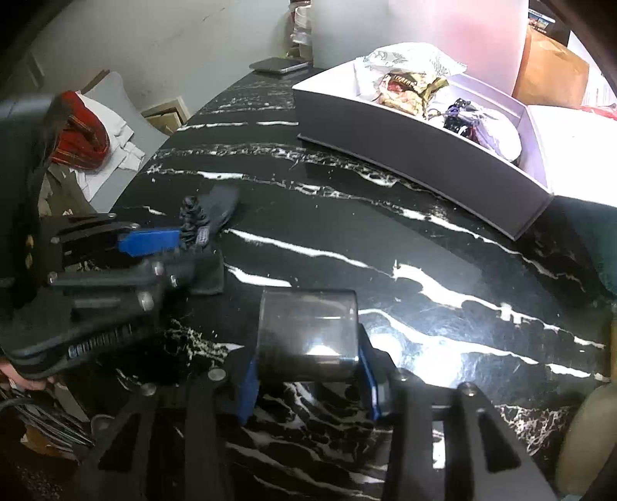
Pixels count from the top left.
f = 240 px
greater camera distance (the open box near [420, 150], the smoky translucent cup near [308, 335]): open box
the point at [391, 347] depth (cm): 12.2
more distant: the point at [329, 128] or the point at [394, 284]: point at [329, 128]
